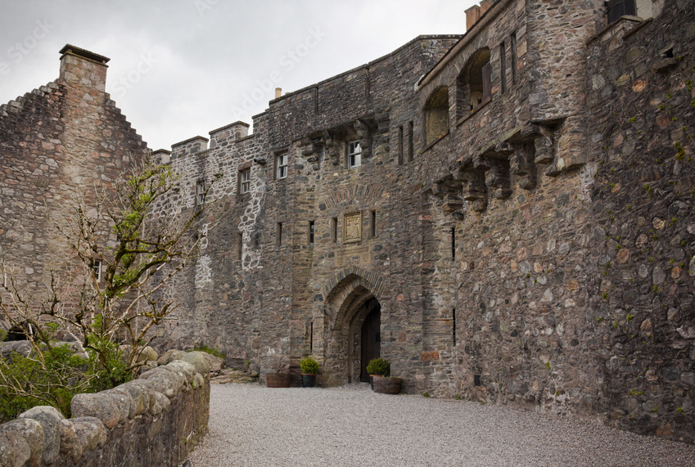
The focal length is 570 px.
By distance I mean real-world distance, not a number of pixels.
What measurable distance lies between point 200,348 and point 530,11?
46.8 ft

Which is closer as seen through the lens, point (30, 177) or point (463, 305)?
point (463, 305)

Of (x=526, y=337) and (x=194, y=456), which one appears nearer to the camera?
(x=194, y=456)

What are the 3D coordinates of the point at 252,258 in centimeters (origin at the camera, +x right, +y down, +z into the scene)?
(-303, 81, 1819)

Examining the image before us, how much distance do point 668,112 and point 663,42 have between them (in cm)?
96

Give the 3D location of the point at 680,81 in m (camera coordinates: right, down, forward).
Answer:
(4.08, -1.87, 7.23)

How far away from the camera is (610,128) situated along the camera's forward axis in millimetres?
8411

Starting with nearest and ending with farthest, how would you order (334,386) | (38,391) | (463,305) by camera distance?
(38,391), (463,305), (334,386)

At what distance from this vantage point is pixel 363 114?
15.6 meters

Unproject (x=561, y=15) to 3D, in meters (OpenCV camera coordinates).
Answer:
(3.47, -3.54, 9.53)

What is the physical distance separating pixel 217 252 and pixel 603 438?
14.4 metres

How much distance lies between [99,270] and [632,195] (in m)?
14.9

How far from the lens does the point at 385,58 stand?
50.6 feet

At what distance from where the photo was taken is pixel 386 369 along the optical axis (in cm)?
1377

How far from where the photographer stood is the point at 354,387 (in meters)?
15.1

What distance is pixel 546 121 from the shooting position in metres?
9.27

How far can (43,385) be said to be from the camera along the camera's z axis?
5.87m

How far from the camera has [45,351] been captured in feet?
26.6

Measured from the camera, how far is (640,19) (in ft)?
27.8

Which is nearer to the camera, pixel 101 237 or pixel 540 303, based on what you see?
pixel 540 303

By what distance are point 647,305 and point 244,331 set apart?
12.8 metres

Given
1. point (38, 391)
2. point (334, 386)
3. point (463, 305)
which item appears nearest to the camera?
point (38, 391)

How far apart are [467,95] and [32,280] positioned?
12.6 metres
